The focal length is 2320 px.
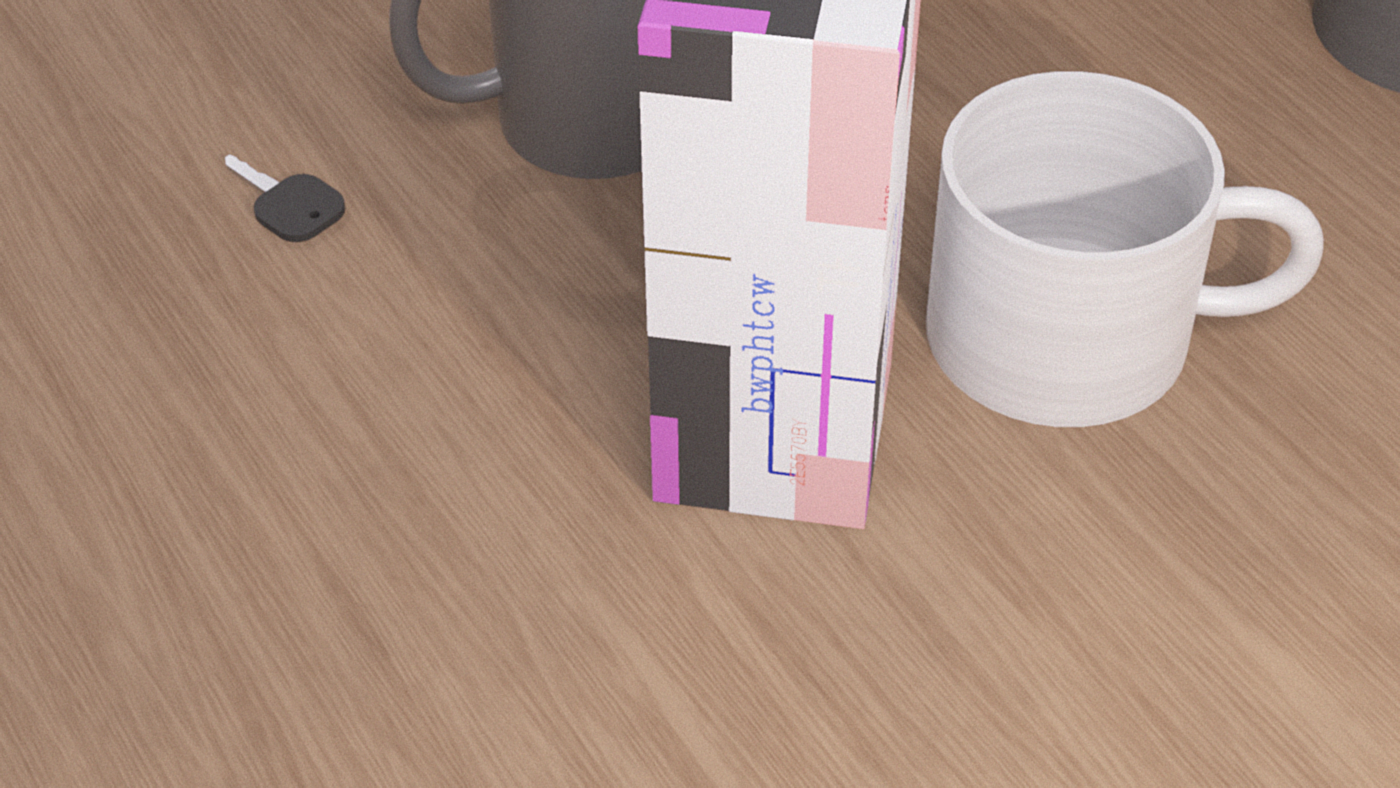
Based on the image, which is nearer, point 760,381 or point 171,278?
point 760,381

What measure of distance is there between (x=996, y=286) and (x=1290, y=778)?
0.569 feet

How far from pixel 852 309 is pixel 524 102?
0.213m

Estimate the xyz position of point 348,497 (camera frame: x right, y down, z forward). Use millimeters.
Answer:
(-112, 33, 740)

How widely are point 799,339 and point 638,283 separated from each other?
144 mm

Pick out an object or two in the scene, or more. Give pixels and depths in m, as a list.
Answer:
- box (772, 246): 0.646 m

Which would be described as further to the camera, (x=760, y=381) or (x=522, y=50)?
(x=522, y=50)

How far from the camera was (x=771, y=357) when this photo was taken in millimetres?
679

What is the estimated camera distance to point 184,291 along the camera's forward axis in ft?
2.634

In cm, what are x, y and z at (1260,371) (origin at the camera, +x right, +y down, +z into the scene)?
(18.7, -0.8, 77.5)

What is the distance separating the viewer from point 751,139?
2.027 feet

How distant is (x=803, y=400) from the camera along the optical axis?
2.263 feet

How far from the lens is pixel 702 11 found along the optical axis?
0.599 metres

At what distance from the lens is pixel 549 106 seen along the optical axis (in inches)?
32.25

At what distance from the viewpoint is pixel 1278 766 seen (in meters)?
0.670

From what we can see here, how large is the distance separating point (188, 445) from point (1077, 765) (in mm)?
302

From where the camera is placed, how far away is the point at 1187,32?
0.895 meters

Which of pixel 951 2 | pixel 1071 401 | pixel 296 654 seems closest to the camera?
pixel 296 654
